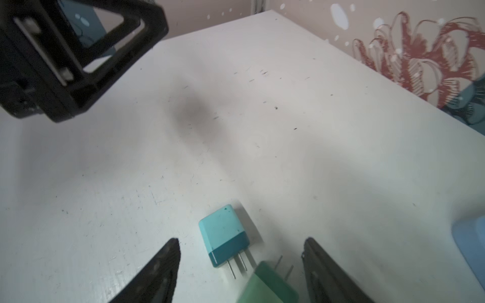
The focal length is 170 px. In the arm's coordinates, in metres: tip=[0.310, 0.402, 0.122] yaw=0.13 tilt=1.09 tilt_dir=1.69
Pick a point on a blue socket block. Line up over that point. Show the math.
Blue socket block: pixel (224, 236)
Spot straight below the gripper: (238, 261)
Error right in the picture ≈ -0.014 m
Error up in the picture ≈ 0.019 m
Picture right, in the arm's axes = (cos(yaw), sin(yaw)) = (cos(0.13), sin(0.13)) = (0.992, 0.130)
Picture up, in the arm's axes = (-sin(yaw), cos(yaw)) = (-0.130, 0.992)
Move = error right · picture right + error up · picture up = -0.014 · (0.992, 0.130) + 0.019 · (-0.130, 0.992) = (-0.016, 0.017) m
New position = tip + move = (0.310, 0.402) + (-0.016, 0.017) = (0.294, 0.419) m
Length of the move = √((-0.016)² + 0.017²) = 0.023 m
Lined up to begin with (within 0.02 m)? 0.023 ≥ 0.02, so no
